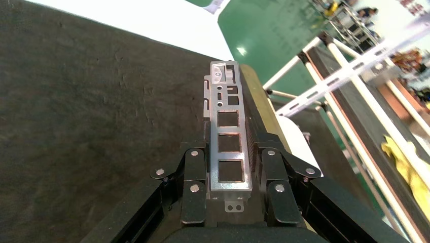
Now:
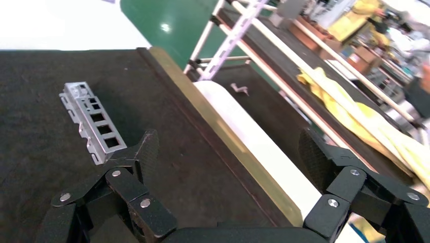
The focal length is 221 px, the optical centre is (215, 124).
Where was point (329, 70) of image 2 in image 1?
[418, 149]
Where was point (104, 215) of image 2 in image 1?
on the gripper
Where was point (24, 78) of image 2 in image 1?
[116, 57]
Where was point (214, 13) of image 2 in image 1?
[304, 50]
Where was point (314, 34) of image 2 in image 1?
[409, 102]
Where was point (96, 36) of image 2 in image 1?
[189, 39]
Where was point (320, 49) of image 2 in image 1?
[411, 121]
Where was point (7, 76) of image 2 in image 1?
[103, 50]
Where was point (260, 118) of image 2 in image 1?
hidden
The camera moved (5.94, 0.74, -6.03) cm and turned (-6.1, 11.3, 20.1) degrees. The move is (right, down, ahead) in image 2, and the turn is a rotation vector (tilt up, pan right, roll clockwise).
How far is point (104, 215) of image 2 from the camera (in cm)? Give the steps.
In image 1: it moves with the camera, so can't triangulate
Depth by eye ≈ 10.2 cm
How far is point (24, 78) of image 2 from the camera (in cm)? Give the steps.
In image 1: (116, 57)
Lens distortion: small
Without the rotation = (116, 57) rotated by (6.1, -11.3, -20.1) degrees = (28, 74)
Shift in x = 28 - 24 = 4 px, too small to triangulate
Depth by eye ≈ 30.1 cm
